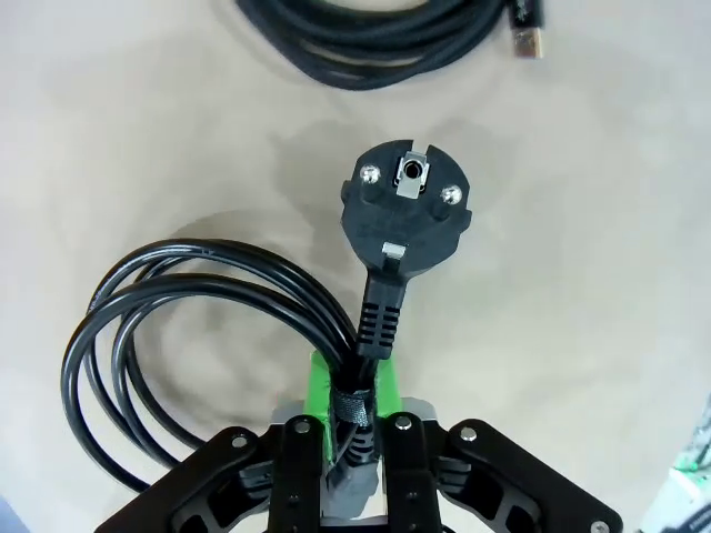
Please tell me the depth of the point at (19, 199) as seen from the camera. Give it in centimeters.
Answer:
14.1cm
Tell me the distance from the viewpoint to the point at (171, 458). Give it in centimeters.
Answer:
17.6cm
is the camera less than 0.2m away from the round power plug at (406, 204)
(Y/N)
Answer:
Y
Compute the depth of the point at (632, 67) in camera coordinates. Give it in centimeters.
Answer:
14.2cm
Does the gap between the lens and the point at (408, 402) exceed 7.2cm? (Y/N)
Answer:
Y
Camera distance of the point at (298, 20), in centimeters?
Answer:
11.6cm
